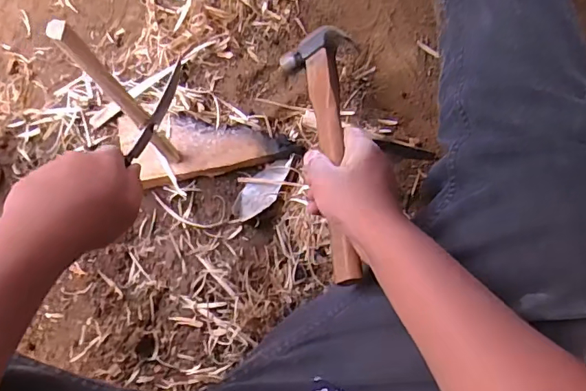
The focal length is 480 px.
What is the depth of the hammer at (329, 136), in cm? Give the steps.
Edges: (322, 26), (335, 284)
Real size across the line of sight ~ 25.3 cm
Size in the image = sqrt((335 - 322)**2 + (284 - 26)**2) = 258 px
Distance from the camera = focal length * real size / size in the image = 480 * 25.3 / 258 = 47.1 cm
